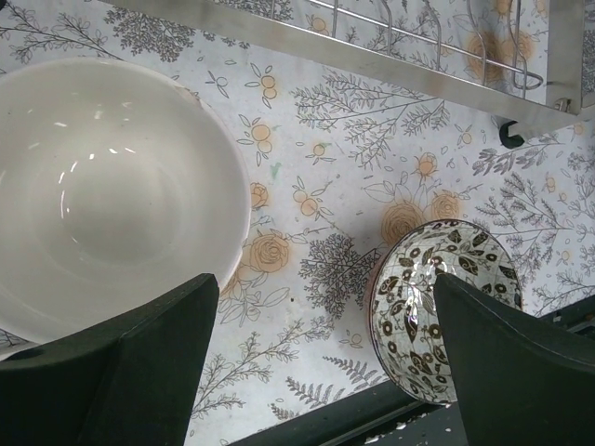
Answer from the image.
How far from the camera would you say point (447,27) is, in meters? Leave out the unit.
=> 0.324
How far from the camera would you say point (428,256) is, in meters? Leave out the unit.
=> 0.288
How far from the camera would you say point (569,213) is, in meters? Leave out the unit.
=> 0.350
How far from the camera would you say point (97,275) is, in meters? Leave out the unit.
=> 0.217
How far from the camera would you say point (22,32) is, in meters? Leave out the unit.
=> 0.245
